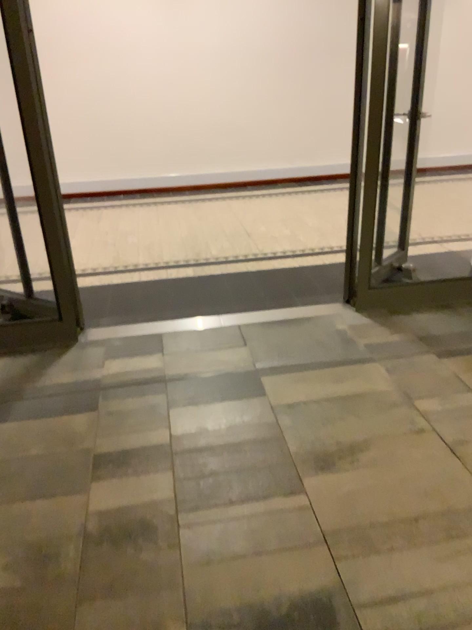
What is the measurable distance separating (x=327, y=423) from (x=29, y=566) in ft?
4.00

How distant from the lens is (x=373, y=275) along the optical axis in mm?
3445

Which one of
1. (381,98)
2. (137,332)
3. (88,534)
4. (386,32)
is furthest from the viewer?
(137,332)

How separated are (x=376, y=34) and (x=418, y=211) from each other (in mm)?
2354

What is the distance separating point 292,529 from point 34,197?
2081mm

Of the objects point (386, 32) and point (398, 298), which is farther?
point (398, 298)

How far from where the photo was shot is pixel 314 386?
248 cm

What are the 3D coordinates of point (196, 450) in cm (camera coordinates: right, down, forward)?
(-15, 56, 208)

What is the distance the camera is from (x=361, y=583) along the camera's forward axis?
152cm

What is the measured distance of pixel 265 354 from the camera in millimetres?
2779

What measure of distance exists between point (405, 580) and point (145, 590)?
753 millimetres

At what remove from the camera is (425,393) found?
238cm

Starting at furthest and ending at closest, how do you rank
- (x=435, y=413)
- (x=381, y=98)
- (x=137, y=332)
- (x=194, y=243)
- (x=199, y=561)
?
(x=194, y=243) > (x=137, y=332) > (x=381, y=98) > (x=435, y=413) > (x=199, y=561)

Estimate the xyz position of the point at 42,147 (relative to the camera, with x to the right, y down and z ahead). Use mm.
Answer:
(-976, -810, 2662)

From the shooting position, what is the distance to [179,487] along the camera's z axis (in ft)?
6.23

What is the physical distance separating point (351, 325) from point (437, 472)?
1.22 meters

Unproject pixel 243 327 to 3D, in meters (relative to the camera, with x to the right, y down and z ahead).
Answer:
(0.05, 0.11, 3.09)

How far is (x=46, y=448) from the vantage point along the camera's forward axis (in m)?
2.14

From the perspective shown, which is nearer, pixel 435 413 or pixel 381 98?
pixel 435 413

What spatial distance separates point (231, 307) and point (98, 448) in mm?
1444

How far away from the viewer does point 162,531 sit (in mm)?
1719

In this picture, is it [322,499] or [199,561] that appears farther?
[322,499]

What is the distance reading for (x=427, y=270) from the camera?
3814 mm
